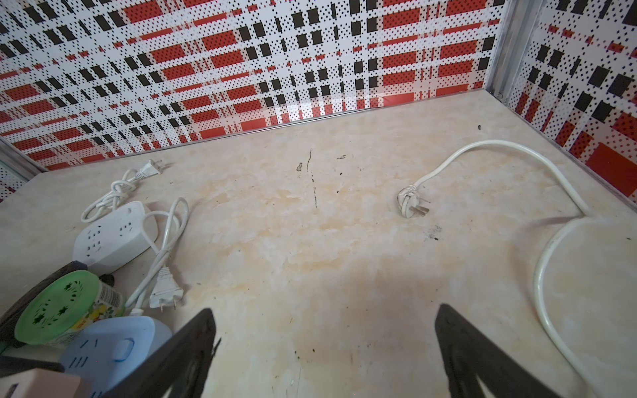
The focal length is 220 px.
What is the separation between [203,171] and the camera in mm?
446

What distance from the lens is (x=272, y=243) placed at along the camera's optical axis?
0.967 ft

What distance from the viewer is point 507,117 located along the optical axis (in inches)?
14.80

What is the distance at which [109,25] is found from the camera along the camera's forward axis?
1.402ft

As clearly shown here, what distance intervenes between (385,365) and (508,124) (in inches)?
15.32

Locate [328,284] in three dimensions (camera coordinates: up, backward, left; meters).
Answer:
(-0.093, -0.243, -0.007)

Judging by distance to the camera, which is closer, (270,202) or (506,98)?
(270,202)

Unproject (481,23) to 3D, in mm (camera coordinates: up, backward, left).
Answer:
(304, -422, -301)

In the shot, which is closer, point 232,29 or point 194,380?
point 194,380

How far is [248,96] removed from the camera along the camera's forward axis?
20.94 inches

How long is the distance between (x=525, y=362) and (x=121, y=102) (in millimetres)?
799

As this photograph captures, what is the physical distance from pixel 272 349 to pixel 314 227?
13.5 centimetres

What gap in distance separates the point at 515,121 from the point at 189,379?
0.49 meters

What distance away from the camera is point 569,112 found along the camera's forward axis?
1.156 ft

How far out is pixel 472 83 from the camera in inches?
19.18

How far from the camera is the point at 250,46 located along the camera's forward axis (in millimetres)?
461
